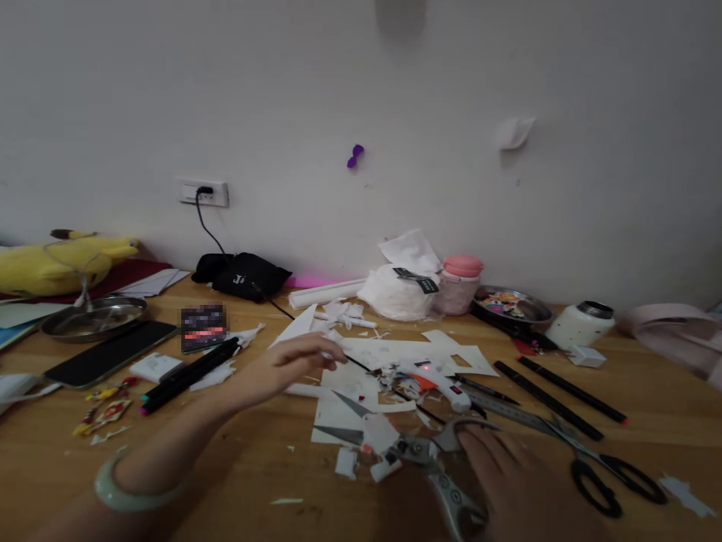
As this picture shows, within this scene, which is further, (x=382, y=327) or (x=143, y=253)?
(x=143, y=253)

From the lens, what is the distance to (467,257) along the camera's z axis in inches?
20.31

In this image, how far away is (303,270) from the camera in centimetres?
63.4

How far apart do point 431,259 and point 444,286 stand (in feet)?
0.377

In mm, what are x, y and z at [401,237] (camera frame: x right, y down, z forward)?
(100, -107, 590)

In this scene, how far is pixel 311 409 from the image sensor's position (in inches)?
12.36

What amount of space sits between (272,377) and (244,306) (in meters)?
0.362

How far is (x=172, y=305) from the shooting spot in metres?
0.494

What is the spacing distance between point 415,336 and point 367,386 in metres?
0.170

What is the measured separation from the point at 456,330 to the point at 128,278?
31.38 inches

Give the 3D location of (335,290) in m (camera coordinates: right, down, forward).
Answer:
(-0.059, 0.060, 0.561)

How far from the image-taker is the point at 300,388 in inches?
13.68

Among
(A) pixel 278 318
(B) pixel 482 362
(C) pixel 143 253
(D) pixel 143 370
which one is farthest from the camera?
(C) pixel 143 253

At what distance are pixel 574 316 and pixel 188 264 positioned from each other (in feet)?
3.004

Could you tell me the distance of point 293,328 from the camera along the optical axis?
1.410 feet

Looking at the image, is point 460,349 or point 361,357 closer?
point 361,357

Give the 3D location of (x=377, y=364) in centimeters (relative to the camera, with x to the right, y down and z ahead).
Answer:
(2.8, 20.9, 40.5)

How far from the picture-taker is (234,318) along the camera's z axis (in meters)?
0.476

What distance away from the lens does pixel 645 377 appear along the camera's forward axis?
457mm

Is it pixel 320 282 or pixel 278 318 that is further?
pixel 320 282

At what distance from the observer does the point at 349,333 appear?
0.475 m

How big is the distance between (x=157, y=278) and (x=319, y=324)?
476 mm

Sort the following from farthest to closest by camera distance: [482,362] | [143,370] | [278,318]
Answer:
[278,318], [482,362], [143,370]
